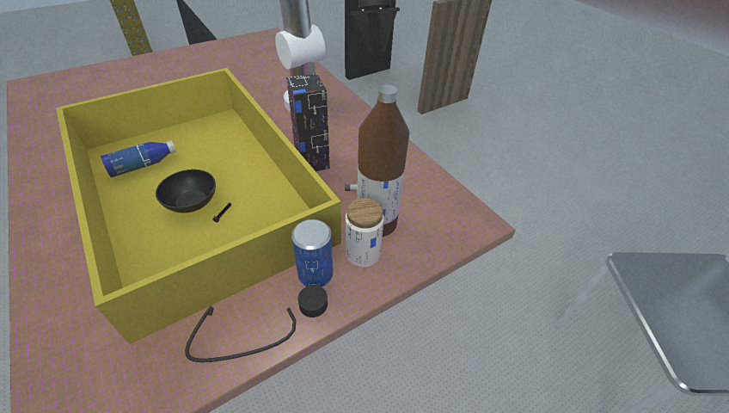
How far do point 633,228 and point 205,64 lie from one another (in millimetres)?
2100

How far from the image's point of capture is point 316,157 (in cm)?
91.2

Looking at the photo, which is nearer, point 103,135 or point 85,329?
point 85,329

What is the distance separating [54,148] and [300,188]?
0.66m

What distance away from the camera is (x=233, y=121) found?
107.5 cm

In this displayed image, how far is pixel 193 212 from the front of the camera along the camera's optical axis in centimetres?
83.3

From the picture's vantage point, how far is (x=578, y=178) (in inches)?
87.68

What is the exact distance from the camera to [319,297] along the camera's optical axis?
2.210ft

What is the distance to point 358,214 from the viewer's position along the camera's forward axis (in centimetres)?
67.2

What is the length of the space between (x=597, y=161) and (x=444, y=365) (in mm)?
1673

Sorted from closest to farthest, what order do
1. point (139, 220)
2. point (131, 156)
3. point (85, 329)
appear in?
point (85, 329)
point (139, 220)
point (131, 156)

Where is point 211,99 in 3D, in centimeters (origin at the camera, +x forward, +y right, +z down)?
(106.7, -42.0, -29.5)

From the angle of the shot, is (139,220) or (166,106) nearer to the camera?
(139,220)

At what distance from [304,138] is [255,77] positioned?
0.53m

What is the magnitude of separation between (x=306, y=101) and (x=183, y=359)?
1.716 feet

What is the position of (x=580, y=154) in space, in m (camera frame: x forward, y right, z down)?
(2.389, 1.333, -0.321)

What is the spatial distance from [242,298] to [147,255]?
8.68 inches

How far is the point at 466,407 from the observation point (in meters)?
1.35

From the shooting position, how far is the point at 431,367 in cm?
143.9

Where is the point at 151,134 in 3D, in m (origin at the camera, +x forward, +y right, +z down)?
(1.021, -0.561, -0.189)

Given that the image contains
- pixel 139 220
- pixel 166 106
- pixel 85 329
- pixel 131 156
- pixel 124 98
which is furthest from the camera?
pixel 166 106

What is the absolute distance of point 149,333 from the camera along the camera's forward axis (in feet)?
2.09
